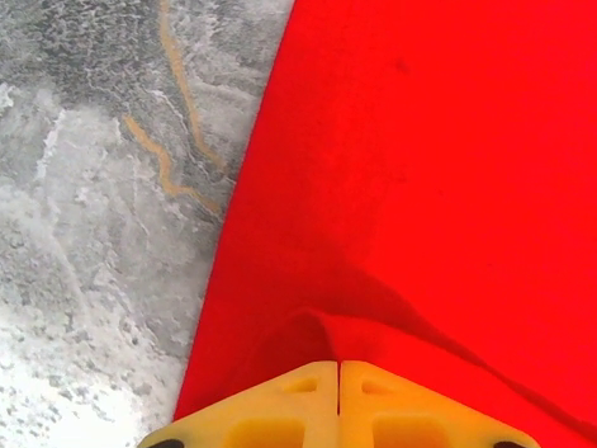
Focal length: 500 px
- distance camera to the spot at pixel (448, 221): 0.121 m
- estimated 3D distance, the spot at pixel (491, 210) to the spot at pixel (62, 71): 0.104 m
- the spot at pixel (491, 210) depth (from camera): 0.121 m
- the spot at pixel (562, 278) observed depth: 0.125 m
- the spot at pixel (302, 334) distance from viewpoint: 0.120 m
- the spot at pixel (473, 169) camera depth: 0.120 m
